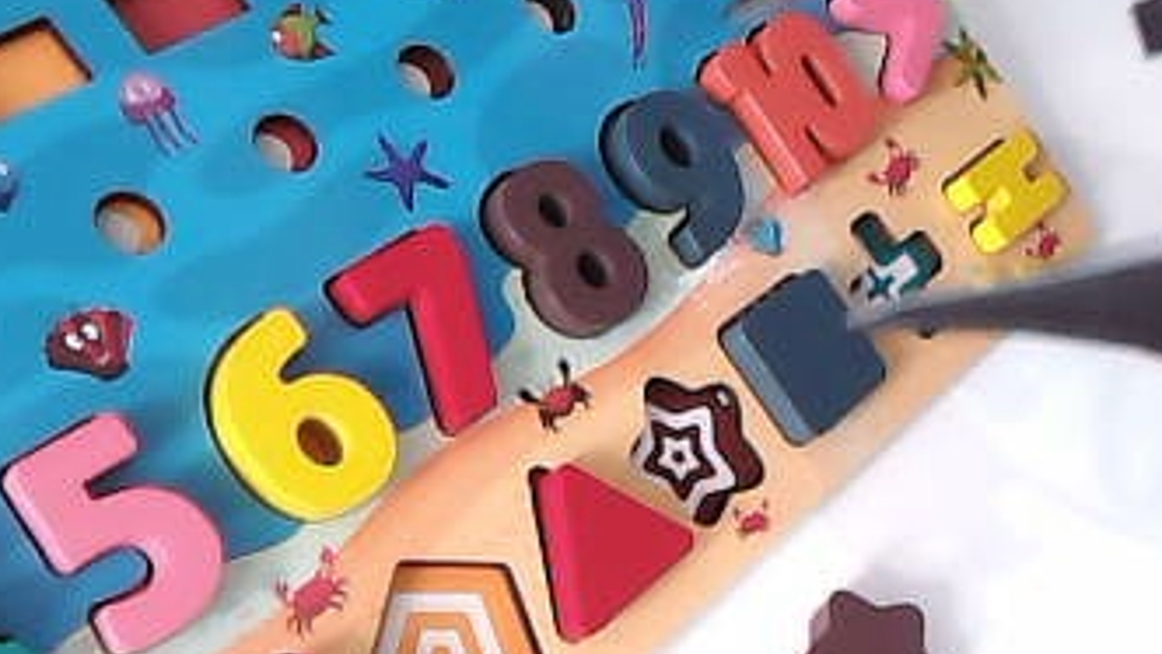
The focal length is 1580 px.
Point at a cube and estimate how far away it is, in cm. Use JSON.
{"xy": [803, 358], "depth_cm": 40.2}
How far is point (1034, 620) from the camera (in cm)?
42.1
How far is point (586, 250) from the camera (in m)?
0.372
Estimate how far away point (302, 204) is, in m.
0.341
